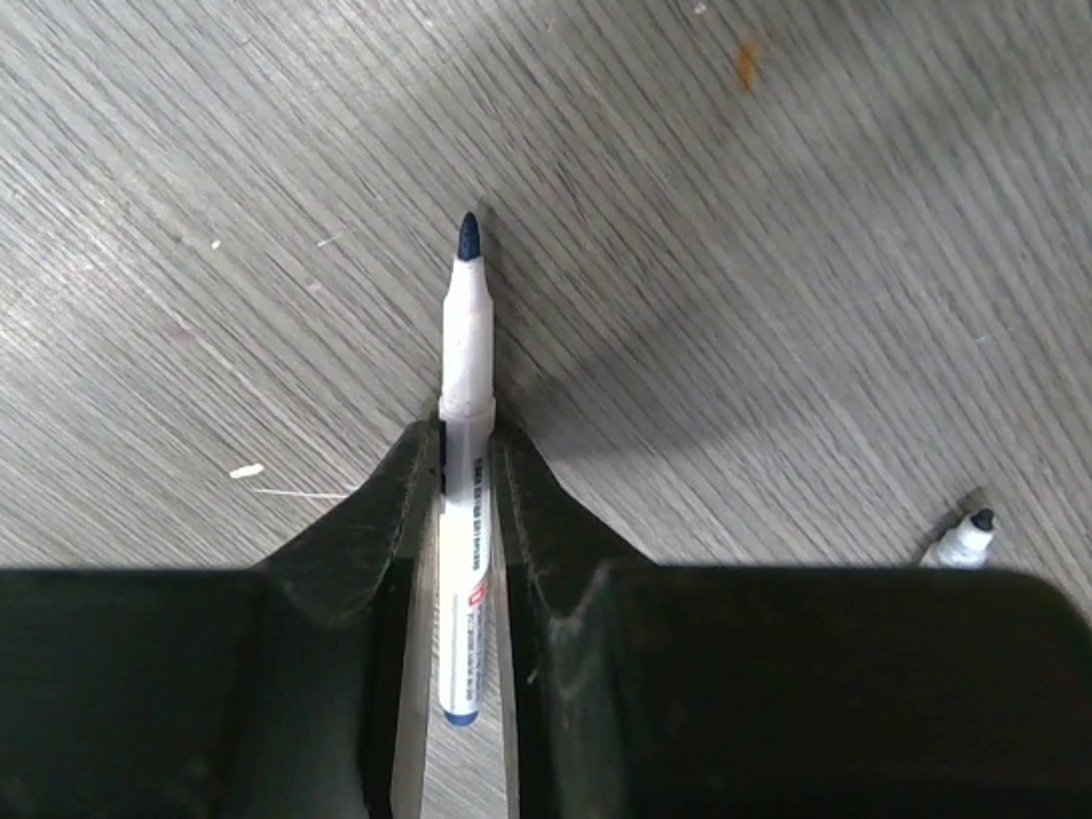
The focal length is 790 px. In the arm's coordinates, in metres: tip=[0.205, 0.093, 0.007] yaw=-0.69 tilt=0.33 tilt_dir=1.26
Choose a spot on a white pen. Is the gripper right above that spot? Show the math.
White pen: pixel (470, 326)
Going straight down, the gripper lands at: (466, 435)
Offset right in the picture: about 0.003 m
Offset up in the picture: about 0.028 m
Picture right, in the arm's axes = (cos(yaw), sin(yaw)) = (cos(-0.69), sin(-0.69)) = (0.771, -0.637)
Picture up, in the arm's axes = (-sin(yaw), cos(yaw)) = (0.637, 0.771)
Move = offset right * picture right + offset up * picture up = 0.003 * (0.771, -0.637) + 0.028 * (0.637, 0.771) = (0.020, 0.020) m
Target = tip + move = (0.205, 0.093) + (0.020, 0.020) = (0.225, 0.113) m
Distance to move = sqrt(0.020^2 + 0.020^2) = 0.028 m
Lined up (within 0.02 m)? 0.028 >= 0.02, so no
